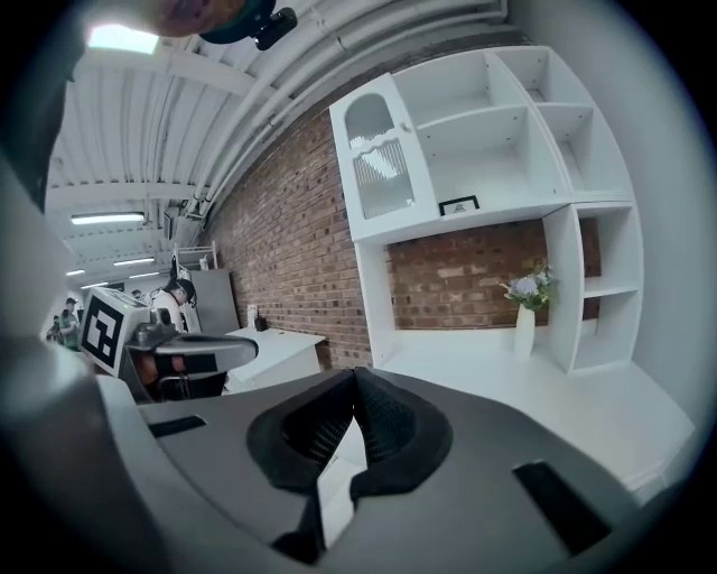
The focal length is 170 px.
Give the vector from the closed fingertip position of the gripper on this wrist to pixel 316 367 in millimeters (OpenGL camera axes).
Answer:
(-271, -522, -955)

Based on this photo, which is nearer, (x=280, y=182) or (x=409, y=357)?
(x=409, y=357)

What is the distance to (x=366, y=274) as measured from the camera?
0.627 metres

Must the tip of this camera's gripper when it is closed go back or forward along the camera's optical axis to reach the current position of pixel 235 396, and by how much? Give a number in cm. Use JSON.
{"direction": "back", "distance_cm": 5.0}

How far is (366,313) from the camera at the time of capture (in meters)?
0.614

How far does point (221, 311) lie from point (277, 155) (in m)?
1.816

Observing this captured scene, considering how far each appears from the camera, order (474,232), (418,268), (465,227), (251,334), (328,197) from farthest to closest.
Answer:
1. (251,334)
2. (328,197)
3. (418,268)
4. (474,232)
5. (465,227)

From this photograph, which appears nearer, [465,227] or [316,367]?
[465,227]

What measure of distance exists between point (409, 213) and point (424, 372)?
1.774 feet

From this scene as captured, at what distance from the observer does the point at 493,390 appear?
36.5cm

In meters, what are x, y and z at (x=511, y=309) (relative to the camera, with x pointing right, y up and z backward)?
(0.668, -0.121, -0.582)

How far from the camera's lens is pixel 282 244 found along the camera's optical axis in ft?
4.177

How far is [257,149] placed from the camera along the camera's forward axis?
51.05 inches

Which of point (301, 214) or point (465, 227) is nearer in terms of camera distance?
point (465, 227)

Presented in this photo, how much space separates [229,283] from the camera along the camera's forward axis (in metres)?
1.852

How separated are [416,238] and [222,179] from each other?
2162mm

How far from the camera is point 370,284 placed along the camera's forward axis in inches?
25.14

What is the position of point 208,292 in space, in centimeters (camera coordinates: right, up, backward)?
(-173.8, -11.6, -161.0)

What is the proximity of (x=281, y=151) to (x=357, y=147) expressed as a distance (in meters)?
1.118

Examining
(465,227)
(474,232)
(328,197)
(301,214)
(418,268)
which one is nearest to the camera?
(465,227)

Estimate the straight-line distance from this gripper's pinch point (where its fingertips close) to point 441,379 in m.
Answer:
0.550

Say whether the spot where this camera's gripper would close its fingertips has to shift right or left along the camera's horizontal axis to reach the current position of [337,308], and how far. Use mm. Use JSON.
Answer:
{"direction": "left", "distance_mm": 120}

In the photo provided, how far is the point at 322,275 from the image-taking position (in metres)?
1.101

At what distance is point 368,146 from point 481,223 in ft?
1.597

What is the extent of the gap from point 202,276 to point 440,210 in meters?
2.338

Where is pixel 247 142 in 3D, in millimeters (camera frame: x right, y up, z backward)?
(-1018, 1284, -1130)

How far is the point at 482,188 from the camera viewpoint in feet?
1.725
